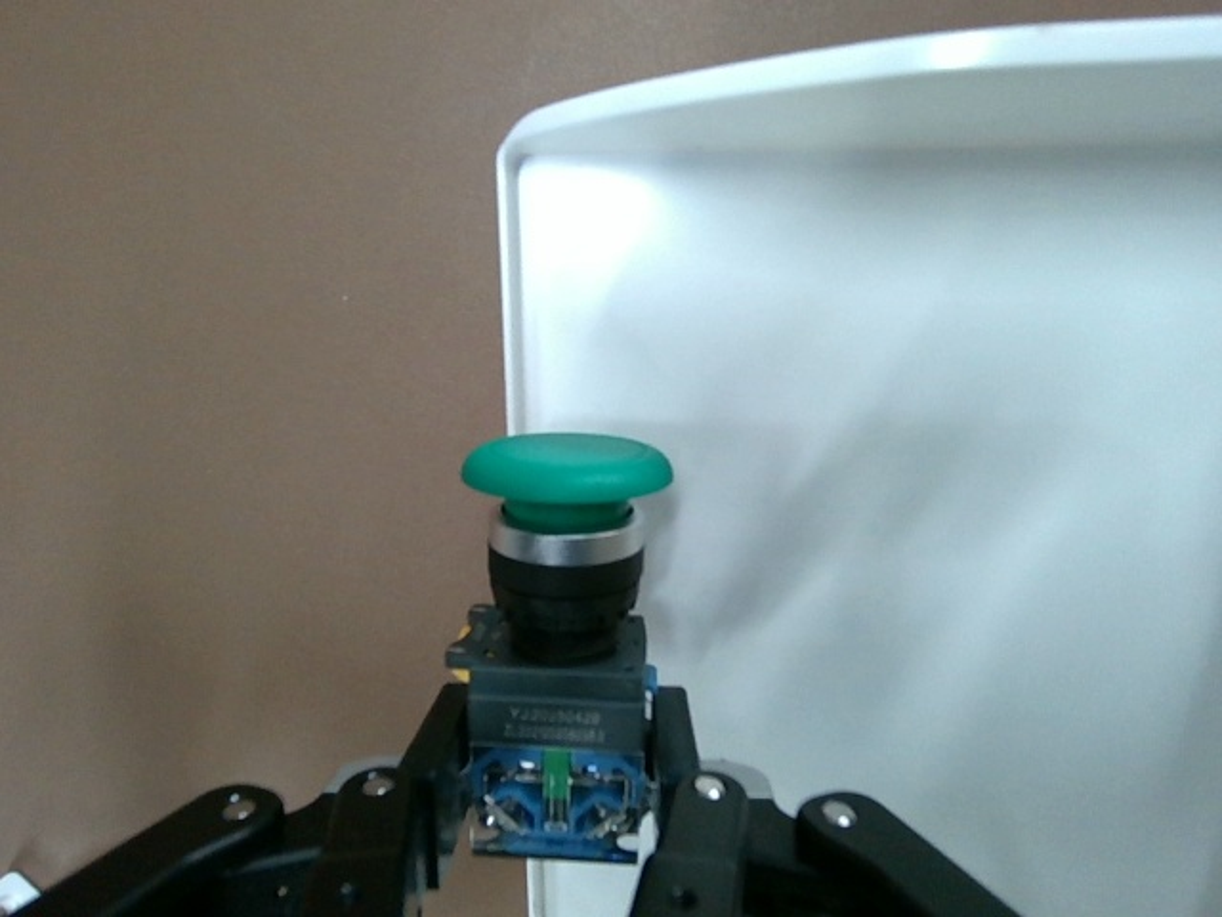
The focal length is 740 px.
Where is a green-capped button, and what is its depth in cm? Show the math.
Position in the image: (562, 482)
Endpoints: (466, 483), (669, 483)
Span in the image = 669 - 466 = 203 px
Actual span: about 3.9 cm
Depth = focal length * actual span / span in the image = 740 * 3.9 / 203 = 14.2 cm
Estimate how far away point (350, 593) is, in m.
0.286
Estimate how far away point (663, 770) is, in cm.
12.5
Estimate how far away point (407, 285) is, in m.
0.253
